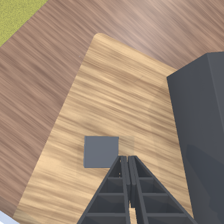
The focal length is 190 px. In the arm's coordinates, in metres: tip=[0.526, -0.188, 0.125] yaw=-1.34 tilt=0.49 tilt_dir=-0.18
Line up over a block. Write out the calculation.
Block: pixel (100, 151)
Where the gripper would land: (106, 154)
Offset right in the image: about -0.005 m
Offset up in the image: about 0.003 m
Image right, in the arm's axes = (cos(yaw), sin(yaw)) = (cos(-1.34), sin(-1.34)) = (0.229, -0.973)
Image up, in the arm's axes = (-sin(yaw), cos(yaw)) = (0.973, 0.229)
Move = offset right * image right + offset up * image up = -0.005 * (0.229, -0.973) + 0.003 * (0.973, 0.229) = (0.002, 0.006) m
Target = tip + move = (0.526, -0.188) + (0.002, 0.006) = (0.528, -0.182) m
Length of the move = sqrt(0.002^2 + 0.006^2) = 0.006 m
Lined up already (within 0.02 m)? 0.006 < 0.02, so yes
